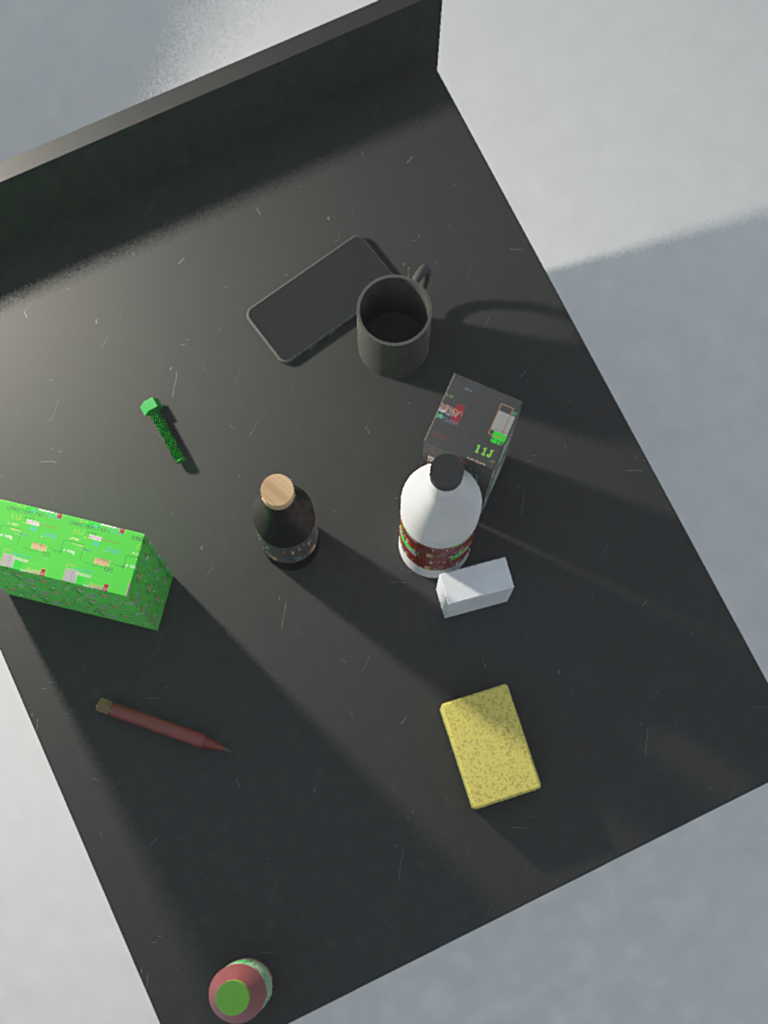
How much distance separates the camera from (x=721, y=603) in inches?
63.20

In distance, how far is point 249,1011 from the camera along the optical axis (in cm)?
139.0

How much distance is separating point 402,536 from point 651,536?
28.3 centimetres

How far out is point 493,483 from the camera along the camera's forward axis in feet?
5.250

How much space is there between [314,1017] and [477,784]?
0.962 m

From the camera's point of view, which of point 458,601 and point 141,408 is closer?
point 458,601

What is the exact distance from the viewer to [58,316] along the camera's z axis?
1676mm

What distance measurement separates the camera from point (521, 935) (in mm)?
2353

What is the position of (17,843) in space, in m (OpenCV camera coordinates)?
(-0.572, 0.518, 2.382)

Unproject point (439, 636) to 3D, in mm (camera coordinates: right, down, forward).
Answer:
(58, 130, 1596)

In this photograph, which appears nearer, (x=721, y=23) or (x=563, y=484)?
(x=563, y=484)

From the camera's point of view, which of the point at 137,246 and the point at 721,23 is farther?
the point at 721,23

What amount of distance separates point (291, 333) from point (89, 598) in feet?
1.254

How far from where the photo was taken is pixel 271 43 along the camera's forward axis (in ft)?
8.861

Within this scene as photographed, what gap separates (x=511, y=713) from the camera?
1542 millimetres

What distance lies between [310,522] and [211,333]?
30.6 cm

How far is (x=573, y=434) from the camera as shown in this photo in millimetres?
1647
